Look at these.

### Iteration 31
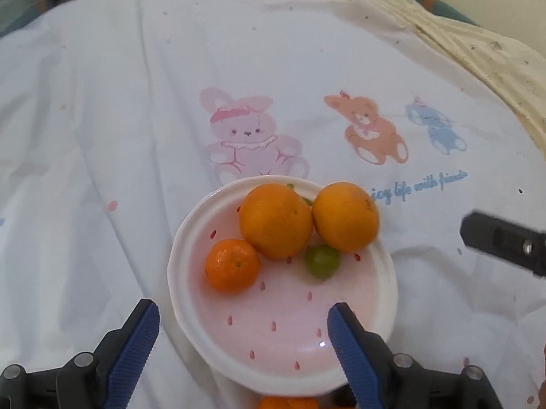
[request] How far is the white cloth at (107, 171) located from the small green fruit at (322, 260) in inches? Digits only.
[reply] 8.7

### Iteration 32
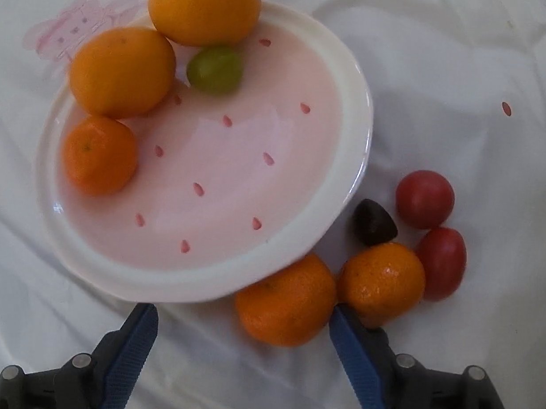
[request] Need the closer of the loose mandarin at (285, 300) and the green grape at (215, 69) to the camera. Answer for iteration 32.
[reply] loose mandarin

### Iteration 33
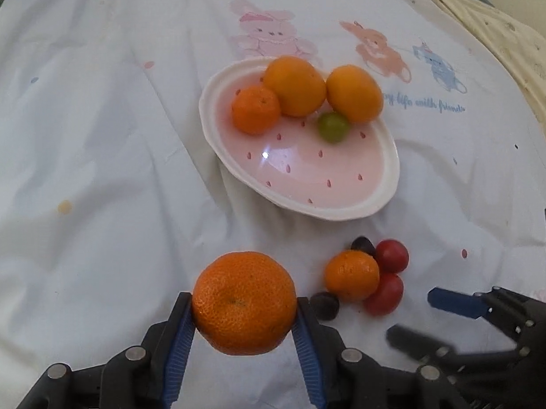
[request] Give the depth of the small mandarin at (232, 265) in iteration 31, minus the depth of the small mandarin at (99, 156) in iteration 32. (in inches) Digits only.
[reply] 3.1
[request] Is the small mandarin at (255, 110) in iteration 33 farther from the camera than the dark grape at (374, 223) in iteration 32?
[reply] yes
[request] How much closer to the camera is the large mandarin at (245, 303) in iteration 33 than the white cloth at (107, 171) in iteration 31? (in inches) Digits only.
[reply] 5.6
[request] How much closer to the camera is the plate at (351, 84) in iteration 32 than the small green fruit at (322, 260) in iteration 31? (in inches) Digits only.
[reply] 4.4
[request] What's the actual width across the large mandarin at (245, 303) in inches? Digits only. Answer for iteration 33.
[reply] 1.7
